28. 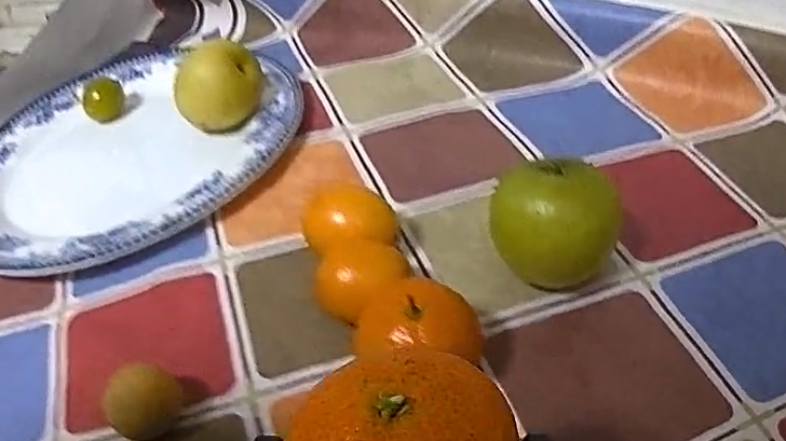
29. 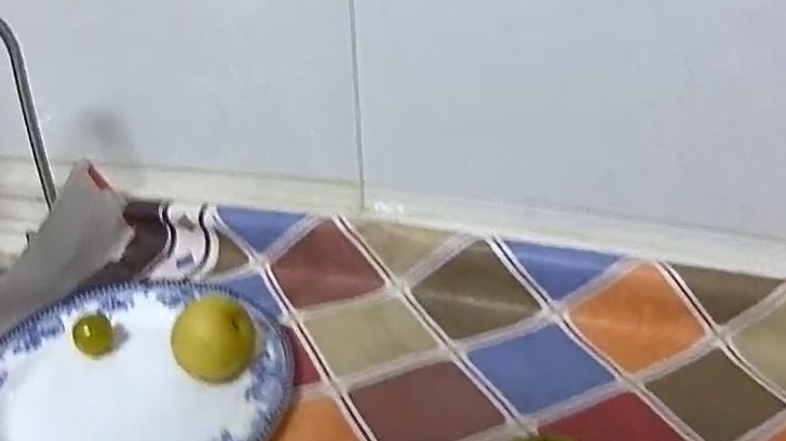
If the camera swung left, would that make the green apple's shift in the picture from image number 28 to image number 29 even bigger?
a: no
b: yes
a
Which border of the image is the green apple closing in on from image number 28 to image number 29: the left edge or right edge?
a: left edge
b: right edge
a
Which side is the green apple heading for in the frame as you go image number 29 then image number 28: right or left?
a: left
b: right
b
